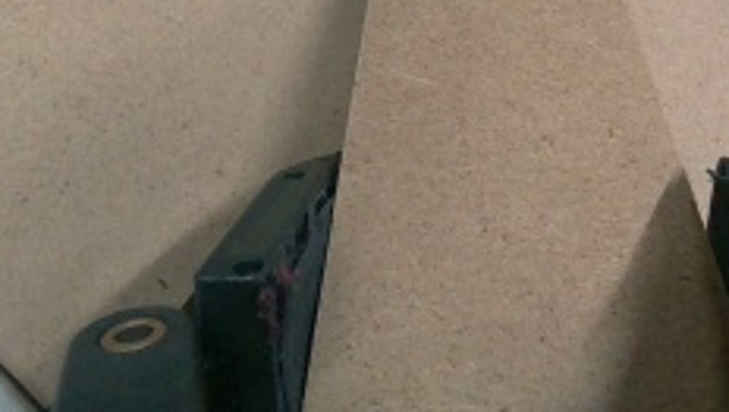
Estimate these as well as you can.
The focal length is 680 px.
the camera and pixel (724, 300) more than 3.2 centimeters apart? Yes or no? yes
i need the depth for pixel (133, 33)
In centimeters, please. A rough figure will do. 13 centimeters
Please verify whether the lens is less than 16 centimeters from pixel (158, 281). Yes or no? yes
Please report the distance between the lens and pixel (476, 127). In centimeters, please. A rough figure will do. 9 centimeters
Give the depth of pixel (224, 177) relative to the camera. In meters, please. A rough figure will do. 0.12 meters
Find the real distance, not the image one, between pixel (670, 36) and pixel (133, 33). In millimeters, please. 108 millimeters
